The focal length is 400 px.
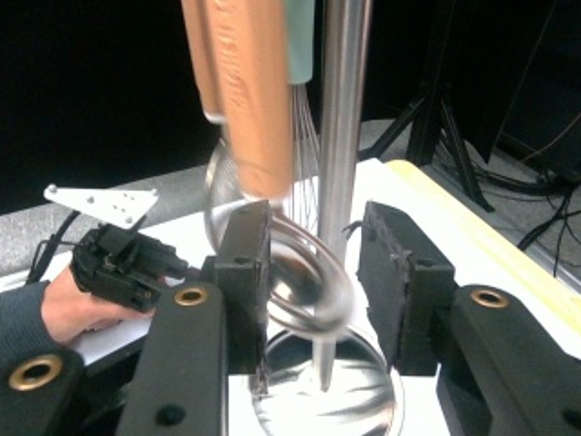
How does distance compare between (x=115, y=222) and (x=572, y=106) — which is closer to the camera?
(x=115, y=222)

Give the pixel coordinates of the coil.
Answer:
[305,277]

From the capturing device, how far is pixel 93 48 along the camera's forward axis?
3.423 feet

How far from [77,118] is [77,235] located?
0.441 meters

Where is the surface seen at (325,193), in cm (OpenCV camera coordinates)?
(1.8, -1.2, 20.1)

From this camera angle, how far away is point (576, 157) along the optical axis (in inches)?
54.55

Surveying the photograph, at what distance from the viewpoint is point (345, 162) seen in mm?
187

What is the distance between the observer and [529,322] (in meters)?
0.063

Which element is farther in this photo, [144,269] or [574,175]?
[574,175]

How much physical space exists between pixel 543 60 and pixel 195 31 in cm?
153.4

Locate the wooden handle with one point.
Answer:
(256,93)

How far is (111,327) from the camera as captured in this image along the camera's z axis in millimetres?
415

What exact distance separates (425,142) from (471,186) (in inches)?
10.42

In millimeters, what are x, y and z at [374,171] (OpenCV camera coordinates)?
(129, -71, 608)

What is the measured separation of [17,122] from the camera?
3.551 ft

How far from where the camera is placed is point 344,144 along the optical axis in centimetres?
18.0

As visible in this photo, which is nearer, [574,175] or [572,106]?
[572,106]

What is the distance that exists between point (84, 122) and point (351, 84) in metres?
1.218

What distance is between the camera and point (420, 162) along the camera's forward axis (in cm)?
163.5
